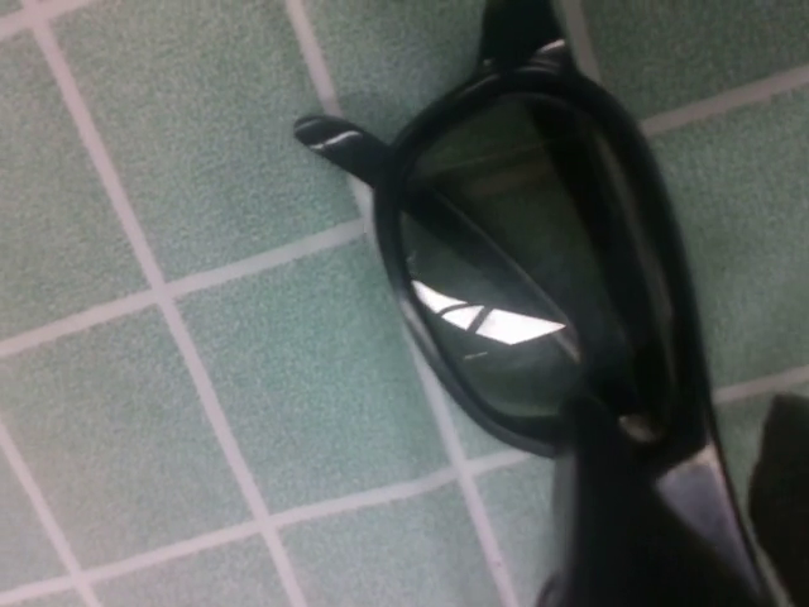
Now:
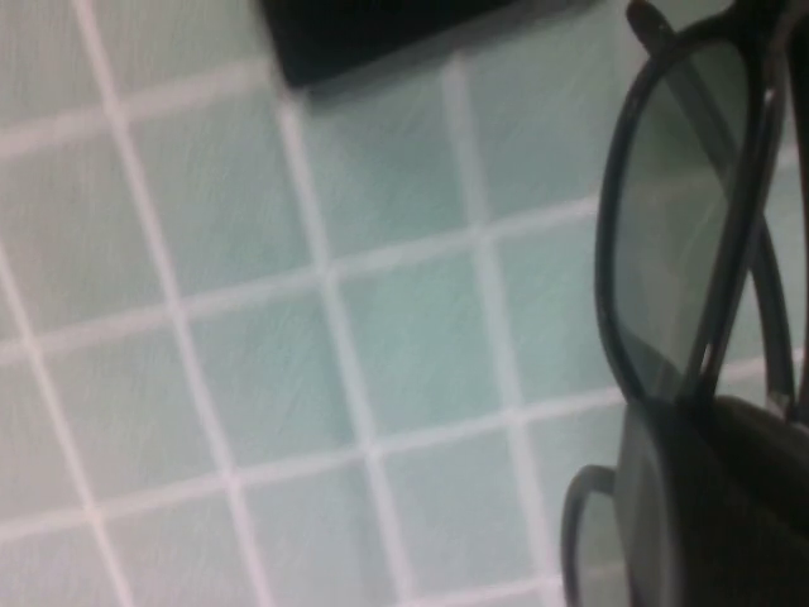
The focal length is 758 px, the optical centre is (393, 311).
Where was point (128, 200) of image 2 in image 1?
[65, 147]
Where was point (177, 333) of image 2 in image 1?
[160, 338]
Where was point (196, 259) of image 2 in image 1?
[175, 228]
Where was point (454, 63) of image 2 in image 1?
out of view
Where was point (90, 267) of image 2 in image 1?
[23, 253]
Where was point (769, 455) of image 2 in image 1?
on the gripper
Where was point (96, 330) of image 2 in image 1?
[44, 344]
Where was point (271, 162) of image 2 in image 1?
[271, 66]
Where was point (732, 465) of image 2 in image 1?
on the gripper
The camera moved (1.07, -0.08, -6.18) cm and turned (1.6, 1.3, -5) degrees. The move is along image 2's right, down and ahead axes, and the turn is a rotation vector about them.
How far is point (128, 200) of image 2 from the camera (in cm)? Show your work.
Same point in image 1: (65, 147)
Lens distortion: small
With the camera's turn undone = (65, 147) rotated by (-1.6, -1.3, 5) degrees = (61, 139)
Shift in x = 61 - 128 = -67 px
Pixels from centre = 61 - 393 = -332 px
Depth = (focal length * move right - pixels from centre * move ahead) / shift = (758 * 1.07 - (-332) * (-6.18)) / (-67) = (811.06 - 2051.76) / (-67) = -1240.7 / (-67) = 18.5 cm
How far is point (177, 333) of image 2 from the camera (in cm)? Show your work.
Same point in image 1: (160, 338)
Lens distortion: small
With the camera's turn undone = (160, 338) rotated by (-1.6, -1.3, 5) degrees = (138, 338)
Shift in x = 138 - 177 = -39 px
Pixels from centre = 138 - 393 = -255 px
Depth = (focal length * move right - pixels from centre * move ahead) / shift = (758 * 1.07 - (-255) * (-6.18)) / (-39) = (811.06 - 1575.9) / (-39) = -764.84 / (-39) = 19.6 cm
